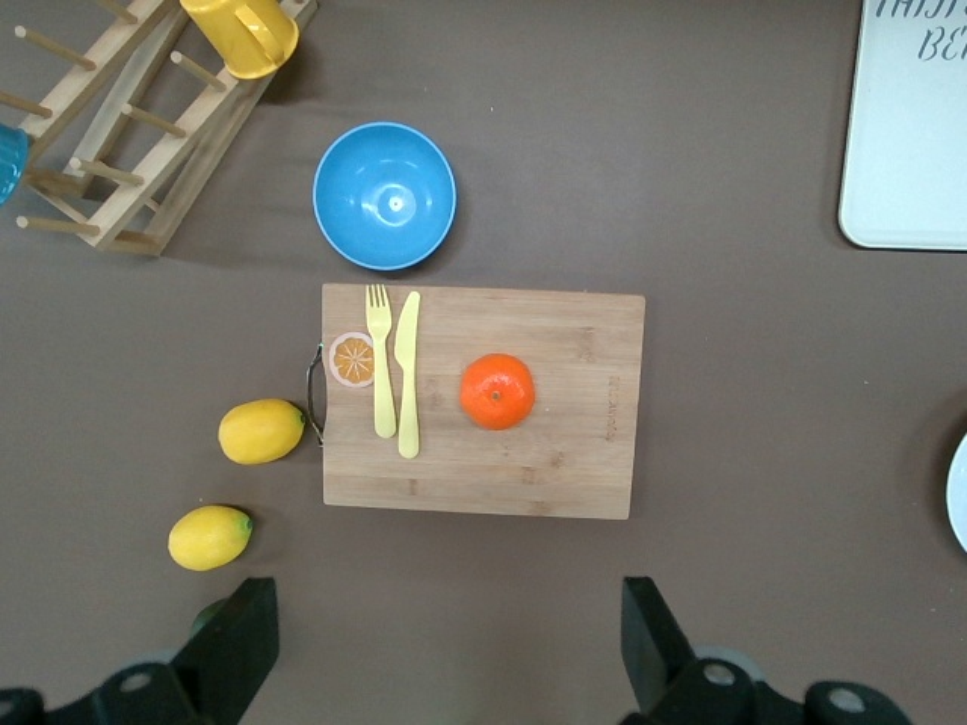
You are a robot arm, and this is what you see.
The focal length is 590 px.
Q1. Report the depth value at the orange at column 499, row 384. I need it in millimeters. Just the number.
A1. 551

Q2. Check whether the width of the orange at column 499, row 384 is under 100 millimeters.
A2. yes

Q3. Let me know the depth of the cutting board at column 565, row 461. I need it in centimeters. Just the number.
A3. 61.7

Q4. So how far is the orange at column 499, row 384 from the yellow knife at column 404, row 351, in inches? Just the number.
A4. 4.5

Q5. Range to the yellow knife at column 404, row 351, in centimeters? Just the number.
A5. 60.3

